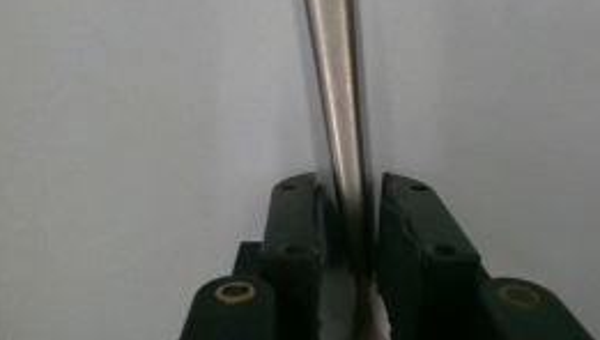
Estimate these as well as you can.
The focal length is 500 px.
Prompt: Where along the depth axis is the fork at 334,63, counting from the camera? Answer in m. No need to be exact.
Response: 0.09 m

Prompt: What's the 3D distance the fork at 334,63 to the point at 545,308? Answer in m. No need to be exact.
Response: 0.05 m

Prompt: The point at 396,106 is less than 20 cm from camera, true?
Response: yep

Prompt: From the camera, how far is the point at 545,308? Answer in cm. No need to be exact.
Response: 6 cm

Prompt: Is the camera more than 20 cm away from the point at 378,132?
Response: nope

